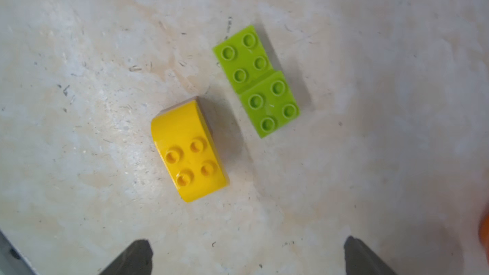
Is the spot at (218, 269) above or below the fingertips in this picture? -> Below.
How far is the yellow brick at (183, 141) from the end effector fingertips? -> Roughly 7.7 cm.
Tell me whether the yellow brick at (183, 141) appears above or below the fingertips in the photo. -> Above.
